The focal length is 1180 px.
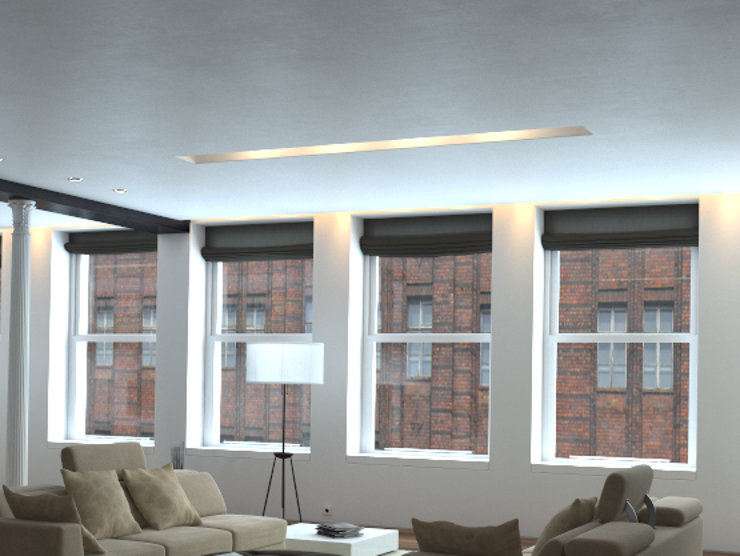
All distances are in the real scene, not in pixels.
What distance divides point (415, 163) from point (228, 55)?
3.01 m

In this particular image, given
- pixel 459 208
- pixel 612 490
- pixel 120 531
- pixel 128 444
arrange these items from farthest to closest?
pixel 459 208 > pixel 128 444 > pixel 120 531 > pixel 612 490

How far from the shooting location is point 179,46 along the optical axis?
228 inches

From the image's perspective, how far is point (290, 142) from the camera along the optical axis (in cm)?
806

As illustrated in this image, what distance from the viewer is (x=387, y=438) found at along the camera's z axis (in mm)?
11517

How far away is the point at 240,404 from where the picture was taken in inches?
482

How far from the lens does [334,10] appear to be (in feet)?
17.1

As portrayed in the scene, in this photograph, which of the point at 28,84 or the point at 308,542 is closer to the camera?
the point at 28,84

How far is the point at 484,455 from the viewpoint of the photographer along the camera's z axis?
11088mm

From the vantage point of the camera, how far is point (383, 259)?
11740 mm

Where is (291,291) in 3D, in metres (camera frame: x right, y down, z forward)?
(-0.81, 0.14, 12.14)

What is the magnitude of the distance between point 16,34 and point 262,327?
6.83 meters

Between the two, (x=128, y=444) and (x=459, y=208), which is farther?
(x=459, y=208)

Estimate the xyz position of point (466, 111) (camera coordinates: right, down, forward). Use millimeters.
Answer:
(566, -979, 7074)

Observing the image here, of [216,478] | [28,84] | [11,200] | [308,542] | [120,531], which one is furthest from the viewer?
[216,478]

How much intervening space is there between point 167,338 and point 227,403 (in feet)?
3.03

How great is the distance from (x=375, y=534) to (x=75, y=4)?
5.32 meters

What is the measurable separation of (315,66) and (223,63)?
18.4 inches

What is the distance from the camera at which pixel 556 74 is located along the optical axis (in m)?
6.21

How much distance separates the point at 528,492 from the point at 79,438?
5293 millimetres

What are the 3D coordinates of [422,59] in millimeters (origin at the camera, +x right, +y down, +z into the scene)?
(258, -1081, 5967)

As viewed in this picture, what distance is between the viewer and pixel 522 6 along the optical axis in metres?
5.11

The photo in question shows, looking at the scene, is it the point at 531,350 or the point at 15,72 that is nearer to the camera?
the point at 15,72
